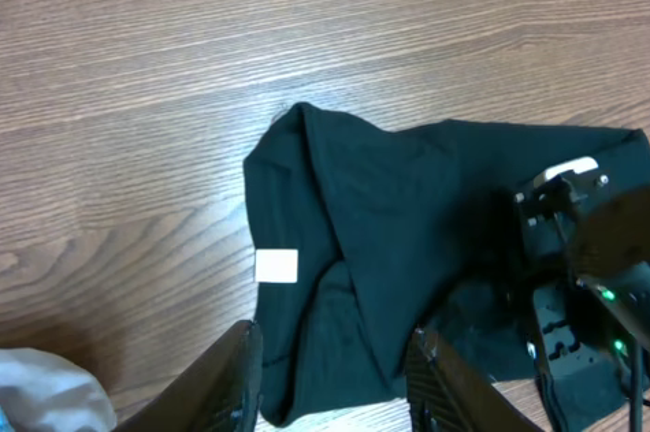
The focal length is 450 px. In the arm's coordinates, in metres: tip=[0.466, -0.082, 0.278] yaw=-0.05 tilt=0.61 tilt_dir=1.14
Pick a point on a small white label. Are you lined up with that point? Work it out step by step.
Small white label: pixel (274, 260)
Going straight down, the gripper lands at: (249, 262)
Gap right in the image ≈ 0.020 m
Gap up in the image ≈ 0.002 m
Image right, in the arm's axes = (cos(yaw), sin(yaw)) = (cos(-0.05), sin(-0.05)) = (0.999, -0.050)
Image up, in the arm's axes = (-sin(yaw), cos(yaw)) = (0.050, 0.999)
Move = gap right * image right + gap up * image up = 0.020 * (0.999, -0.050) + 0.002 * (0.050, 0.999) = (0.020, 0.001) m
New position = tip + move = (0.466, -0.082) + (0.020, 0.001) = (0.486, -0.081) m
Length of the move = sqrt(0.020^2 + 0.001^2) = 0.02002 m
Lined up (within 0.02 m)? 0.02002 >= 0.02, so no
